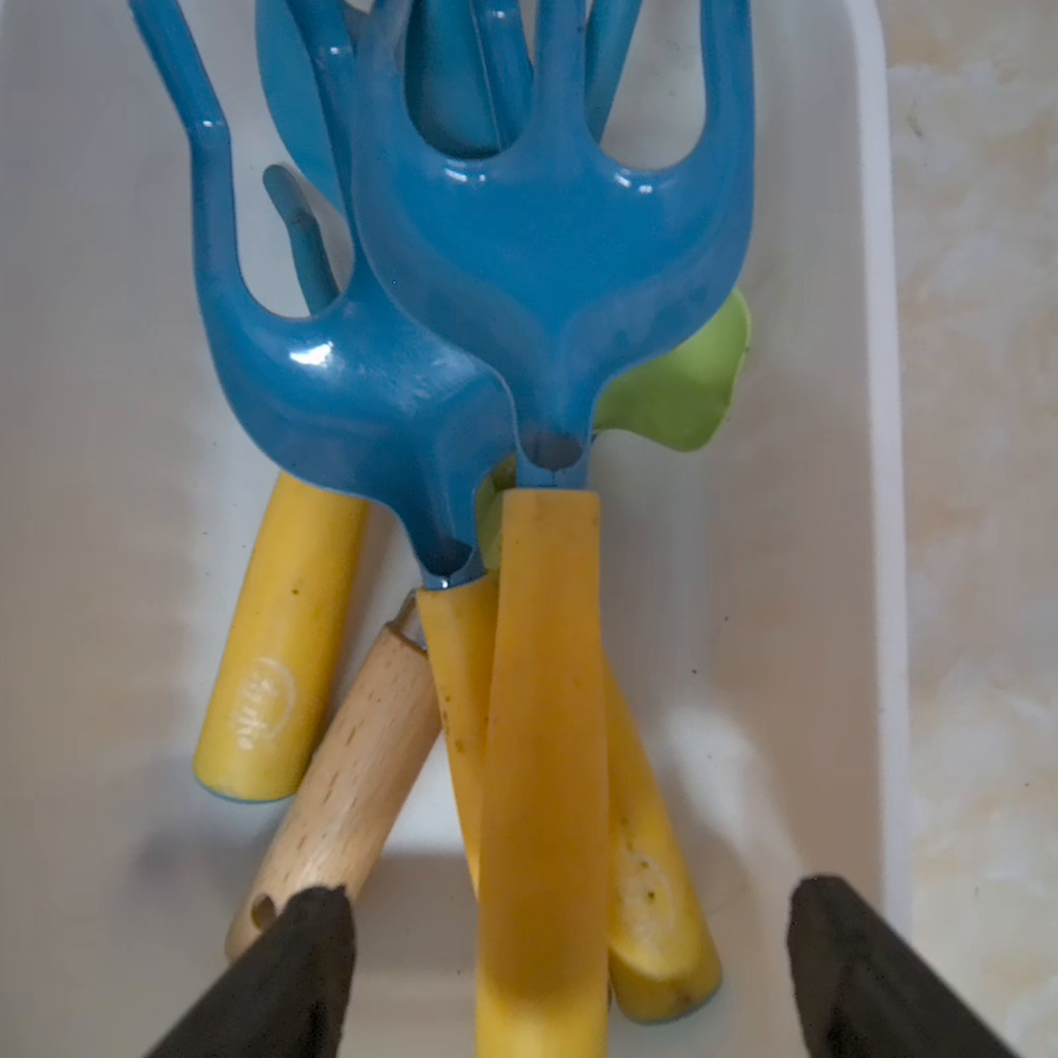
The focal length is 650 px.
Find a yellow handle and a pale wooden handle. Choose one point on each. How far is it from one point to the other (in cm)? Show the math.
Yellow handle: at (272, 689), depth ≈ 14.0 cm
Pale wooden handle: at (381, 733), depth ≈ 14.2 cm
Offset across the image ≈ 2.5 cm
Depth offset = 14.2 - 14.0 = 0.2 cm
Distance = √(offset across the image² + depth offset²) = √(2.5² + 0.2²) = 2.5 cm
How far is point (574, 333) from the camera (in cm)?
11.5
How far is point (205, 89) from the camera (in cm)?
11.3
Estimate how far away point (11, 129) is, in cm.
11.7
